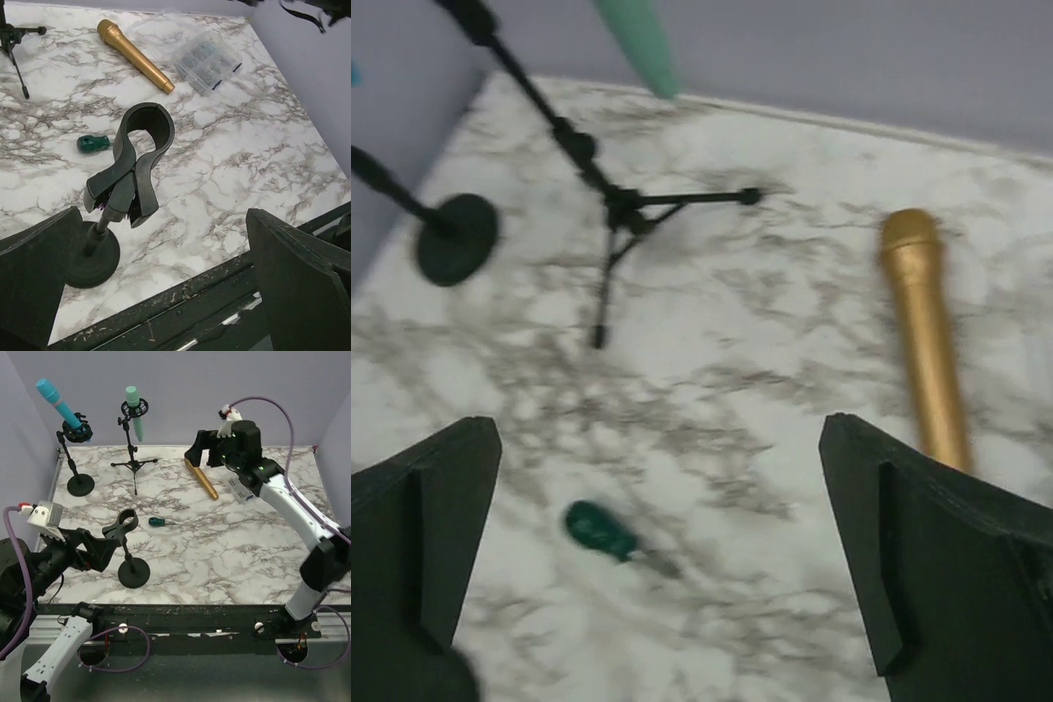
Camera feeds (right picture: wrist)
How far would the fingers have to move in a straight line to touch the gold microphone located at (923, 334)? Reply in plain English.
=> About 29.6 cm.
